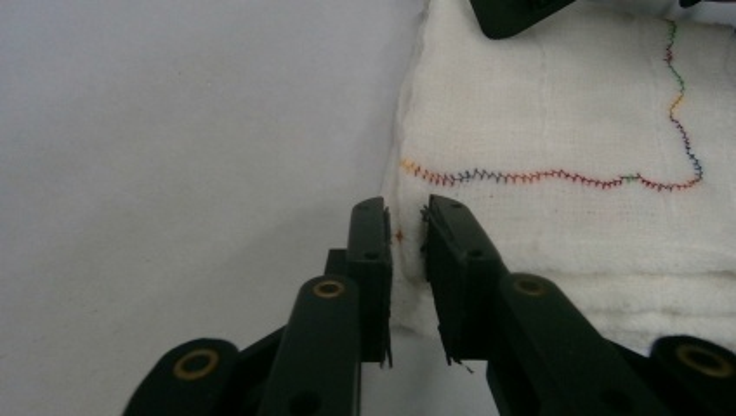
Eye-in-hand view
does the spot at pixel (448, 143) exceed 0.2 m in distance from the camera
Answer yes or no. no
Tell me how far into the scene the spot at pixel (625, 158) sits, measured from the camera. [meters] The distance between the lens and the spot at pixel (625, 158) is 0.125 m.
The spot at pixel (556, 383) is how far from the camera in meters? The distance between the lens and the spot at pixel (556, 383) is 0.048 m.
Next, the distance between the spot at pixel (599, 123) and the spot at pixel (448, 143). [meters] The spot at pixel (599, 123) and the spot at pixel (448, 143) are 0.064 m apart.
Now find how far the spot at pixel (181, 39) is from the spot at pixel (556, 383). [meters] The segment joining the spot at pixel (556, 383) and the spot at pixel (181, 39) has a length of 0.151 m.
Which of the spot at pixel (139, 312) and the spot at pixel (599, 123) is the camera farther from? Of the two, the spot at pixel (139, 312) and the spot at pixel (599, 123), the farther is the spot at pixel (599, 123).
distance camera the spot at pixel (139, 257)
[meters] The spot at pixel (139, 257) is at a depth of 0.103 m.
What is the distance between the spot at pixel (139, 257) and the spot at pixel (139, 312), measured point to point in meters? Taking depth into account, the spot at pixel (139, 257) and the spot at pixel (139, 312) are 0.015 m apart.
